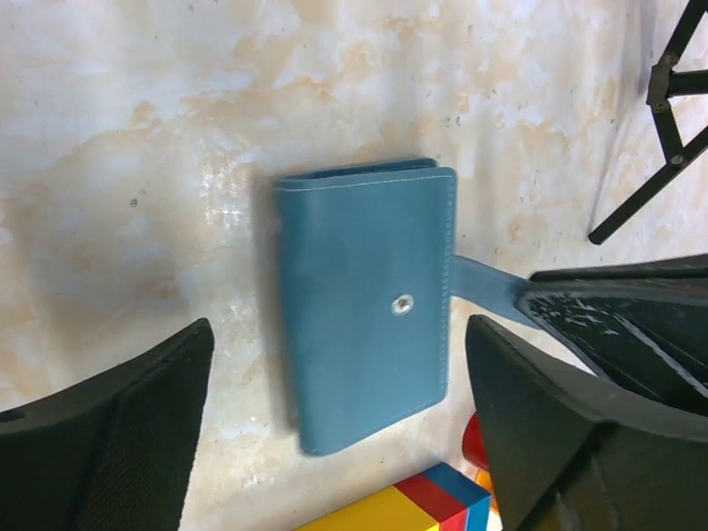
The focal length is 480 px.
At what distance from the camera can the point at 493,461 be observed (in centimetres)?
12.3

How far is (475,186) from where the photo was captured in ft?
0.760

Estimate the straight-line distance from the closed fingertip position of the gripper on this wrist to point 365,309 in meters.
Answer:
0.035

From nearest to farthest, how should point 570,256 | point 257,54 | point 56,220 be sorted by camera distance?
point 56,220
point 257,54
point 570,256

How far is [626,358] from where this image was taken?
0.185 meters

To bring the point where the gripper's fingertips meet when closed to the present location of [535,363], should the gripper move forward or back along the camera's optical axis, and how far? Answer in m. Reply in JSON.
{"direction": "back", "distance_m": 0.045}

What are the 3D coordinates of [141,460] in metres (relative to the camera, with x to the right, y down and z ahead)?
(-0.041, 0.038, 0.091)

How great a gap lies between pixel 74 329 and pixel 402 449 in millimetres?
164

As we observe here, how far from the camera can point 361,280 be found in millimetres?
178

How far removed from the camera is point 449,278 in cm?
20.5

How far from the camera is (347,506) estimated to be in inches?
8.70

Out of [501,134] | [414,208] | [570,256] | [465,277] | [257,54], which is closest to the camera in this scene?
[257,54]

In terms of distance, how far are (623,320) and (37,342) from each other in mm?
196

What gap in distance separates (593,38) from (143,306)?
10.81 inches

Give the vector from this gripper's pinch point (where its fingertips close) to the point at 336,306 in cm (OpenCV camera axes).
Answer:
(-0.3, -0.4, 2.6)

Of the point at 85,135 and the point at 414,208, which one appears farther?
the point at 414,208

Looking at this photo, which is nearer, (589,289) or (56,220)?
(56,220)

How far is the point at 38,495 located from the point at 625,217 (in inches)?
12.72

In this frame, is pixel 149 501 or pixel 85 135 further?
pixel 85 135

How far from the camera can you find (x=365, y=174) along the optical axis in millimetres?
170

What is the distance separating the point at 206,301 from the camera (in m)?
0.158

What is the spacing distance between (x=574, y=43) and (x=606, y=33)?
35mm

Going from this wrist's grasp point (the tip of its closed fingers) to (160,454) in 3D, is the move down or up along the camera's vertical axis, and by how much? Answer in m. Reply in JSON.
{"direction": "down", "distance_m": 0.021}

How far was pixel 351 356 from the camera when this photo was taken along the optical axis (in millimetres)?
185

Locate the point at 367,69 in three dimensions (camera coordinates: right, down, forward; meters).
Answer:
(0.005, -0.074, 0.180)

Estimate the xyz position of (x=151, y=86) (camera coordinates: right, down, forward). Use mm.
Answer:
(-58, -51, 135)

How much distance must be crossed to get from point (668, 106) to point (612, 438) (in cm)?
30.3
